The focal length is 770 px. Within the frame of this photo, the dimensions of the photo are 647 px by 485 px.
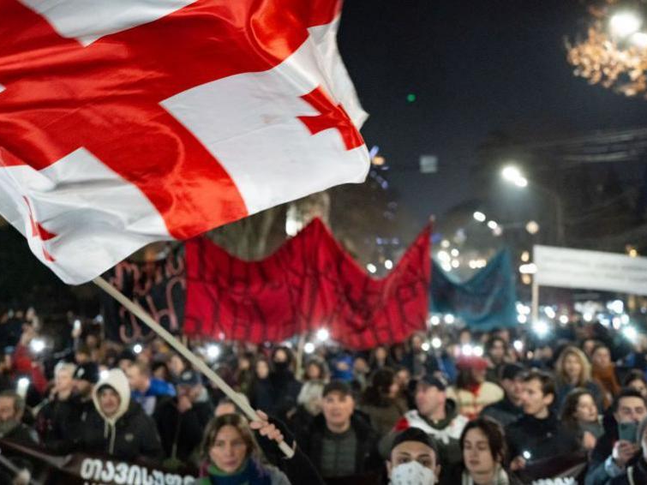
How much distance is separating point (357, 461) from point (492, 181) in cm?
6273

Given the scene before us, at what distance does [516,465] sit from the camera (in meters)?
5.35

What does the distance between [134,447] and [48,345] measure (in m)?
12.9

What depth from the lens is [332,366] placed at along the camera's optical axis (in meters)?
12.6

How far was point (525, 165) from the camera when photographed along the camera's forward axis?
149ft

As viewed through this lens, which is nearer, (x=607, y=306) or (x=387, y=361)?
(x=387, y=361)

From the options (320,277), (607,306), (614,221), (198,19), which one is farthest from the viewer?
(614,221)

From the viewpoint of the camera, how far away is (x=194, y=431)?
7.43 meters

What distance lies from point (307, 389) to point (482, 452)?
301cm

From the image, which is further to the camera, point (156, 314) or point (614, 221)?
point (614, 221)

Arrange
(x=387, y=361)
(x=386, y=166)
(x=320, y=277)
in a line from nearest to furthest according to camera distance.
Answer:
1. (x=320, y=277)
2. (x=387, y=361)
3. (x=386, y=166)

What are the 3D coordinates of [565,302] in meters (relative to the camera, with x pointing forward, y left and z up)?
(48.65, -15.36, -3.79)

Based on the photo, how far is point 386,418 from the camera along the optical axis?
24.3ft

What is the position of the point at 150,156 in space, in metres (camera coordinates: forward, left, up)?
(3.82, 0.86, 0.43)

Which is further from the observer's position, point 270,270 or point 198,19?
point 270,270

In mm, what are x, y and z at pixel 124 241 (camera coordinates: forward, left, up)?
(3790, 980, 6)

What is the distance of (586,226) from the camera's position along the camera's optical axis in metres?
55.2

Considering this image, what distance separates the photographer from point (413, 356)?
45.6ft

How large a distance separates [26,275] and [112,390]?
27.5m

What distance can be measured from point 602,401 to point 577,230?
49.2 meters

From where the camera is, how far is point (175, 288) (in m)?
10.8

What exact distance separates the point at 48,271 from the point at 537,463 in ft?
98.1

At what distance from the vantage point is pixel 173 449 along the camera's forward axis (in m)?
7.48
